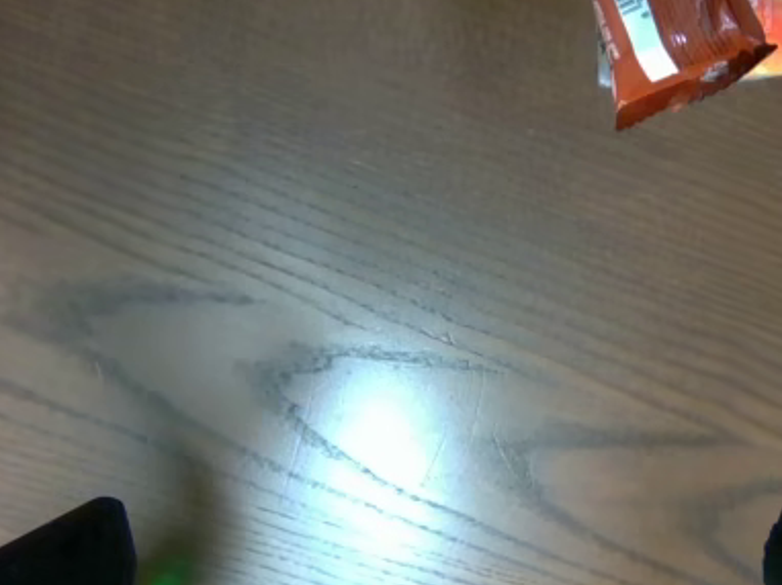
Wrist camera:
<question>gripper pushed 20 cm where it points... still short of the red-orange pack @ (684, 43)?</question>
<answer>no</answer>
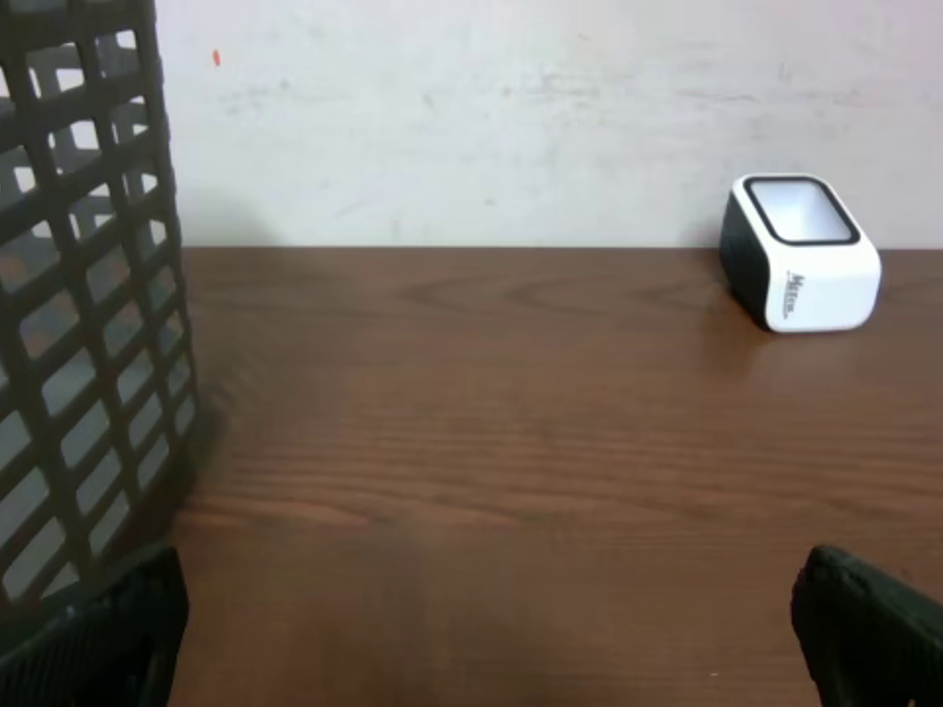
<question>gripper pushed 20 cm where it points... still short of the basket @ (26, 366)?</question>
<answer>no</answer>
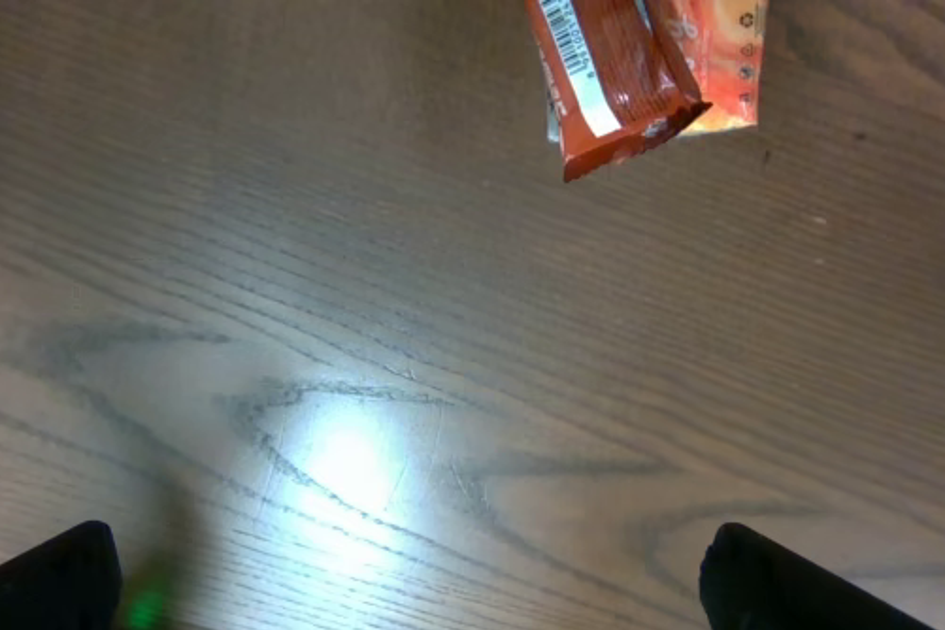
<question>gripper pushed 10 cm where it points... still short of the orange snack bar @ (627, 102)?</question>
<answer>yes</answer>
